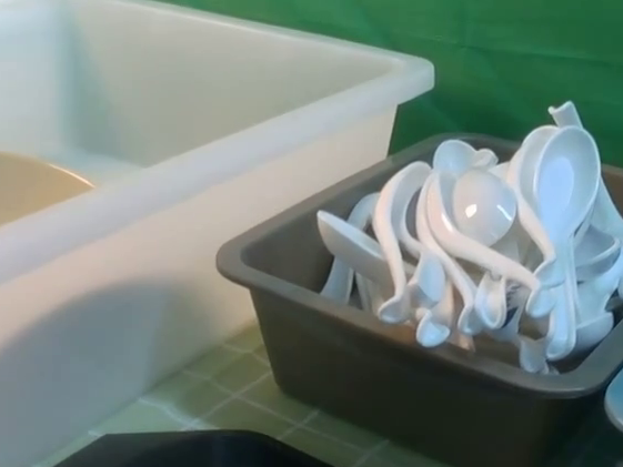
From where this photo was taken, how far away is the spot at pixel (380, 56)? 74.9 centimetres
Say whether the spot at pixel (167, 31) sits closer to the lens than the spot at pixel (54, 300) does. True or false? false
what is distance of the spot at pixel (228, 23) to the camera 83.2 centimetres
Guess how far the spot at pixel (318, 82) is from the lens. 79.4 centimetres
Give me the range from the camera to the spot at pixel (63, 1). 91.9 centimetres
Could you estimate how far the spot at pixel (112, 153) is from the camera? 94.4 centimetres
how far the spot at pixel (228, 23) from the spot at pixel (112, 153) 18.8 centimetres
